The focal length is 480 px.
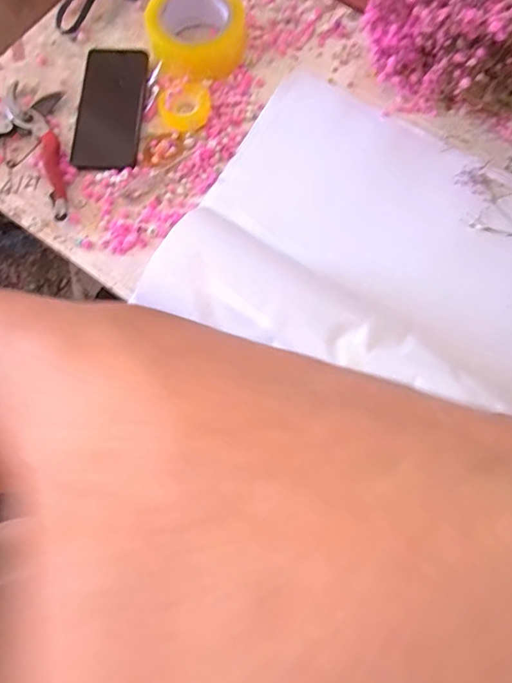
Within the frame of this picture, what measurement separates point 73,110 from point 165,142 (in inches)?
4.85

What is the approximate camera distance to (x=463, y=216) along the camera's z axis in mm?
520

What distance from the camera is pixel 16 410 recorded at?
0.810 ft

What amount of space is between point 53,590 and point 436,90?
61.6 centimetres

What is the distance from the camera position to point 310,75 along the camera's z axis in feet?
1.906

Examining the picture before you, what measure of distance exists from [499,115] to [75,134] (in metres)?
0.497

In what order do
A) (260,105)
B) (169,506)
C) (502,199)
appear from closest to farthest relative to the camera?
(169,506) < (502,199) < (260,105)

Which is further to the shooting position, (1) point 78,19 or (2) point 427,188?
(1) point 78,19

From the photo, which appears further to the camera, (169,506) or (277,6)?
(277,6)

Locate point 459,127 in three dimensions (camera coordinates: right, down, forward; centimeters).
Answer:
(23.8, -25.1, 56.0)

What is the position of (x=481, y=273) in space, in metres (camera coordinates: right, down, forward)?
(0.239, -0.073, 0.513)

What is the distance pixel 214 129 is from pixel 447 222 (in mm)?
283

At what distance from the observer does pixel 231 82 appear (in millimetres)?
575

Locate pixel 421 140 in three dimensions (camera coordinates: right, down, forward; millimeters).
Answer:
(191, -232, 550)

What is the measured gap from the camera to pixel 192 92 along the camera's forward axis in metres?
0.565

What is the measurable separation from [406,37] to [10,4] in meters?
0.854

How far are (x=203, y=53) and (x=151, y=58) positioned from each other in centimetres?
7.0

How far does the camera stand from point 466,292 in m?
0.512

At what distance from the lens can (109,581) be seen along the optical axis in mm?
300

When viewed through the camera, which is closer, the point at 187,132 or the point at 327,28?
the point at 187,132

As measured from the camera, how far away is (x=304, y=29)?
60.5 centimetres

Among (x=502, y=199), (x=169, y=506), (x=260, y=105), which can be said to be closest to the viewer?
(x=169, y=506)

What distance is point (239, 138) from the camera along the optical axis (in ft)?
1.816
